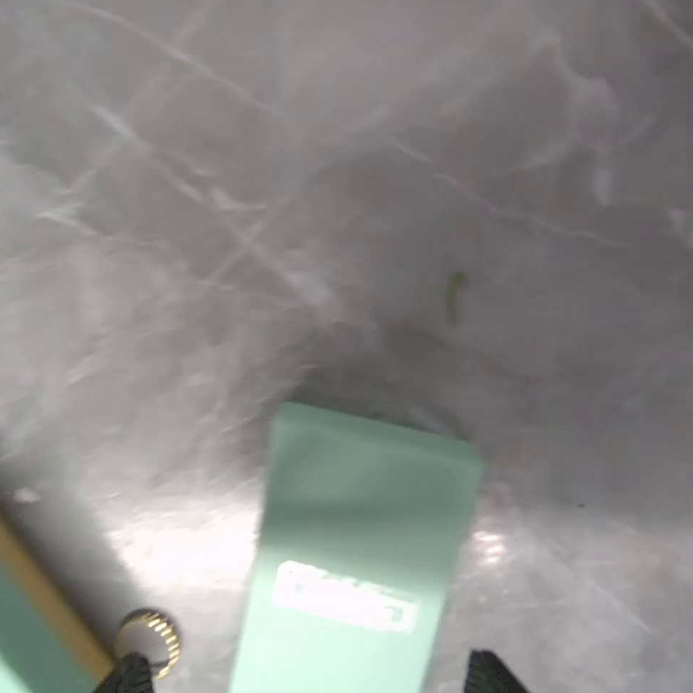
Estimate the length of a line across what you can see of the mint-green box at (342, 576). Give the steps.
Physical span ≈ 4.9 cm
Edges: (255, 555), (444, 601)
Span in the image = √((444 − 255)² + (601 − 555)²) = 195 px
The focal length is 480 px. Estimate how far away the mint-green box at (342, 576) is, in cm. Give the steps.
Distance from the camera = focal length × physical span / span in the image = 480 × 4.9 / 195 = 12.1 cm
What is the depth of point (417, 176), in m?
0.118
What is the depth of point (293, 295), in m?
0.127
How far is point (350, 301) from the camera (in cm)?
12.6
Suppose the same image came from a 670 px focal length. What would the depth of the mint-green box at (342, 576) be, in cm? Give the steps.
Distance from the camera = focal length × physical span / span in the image = 670 × 4.9 / 195 = 16.8 cm
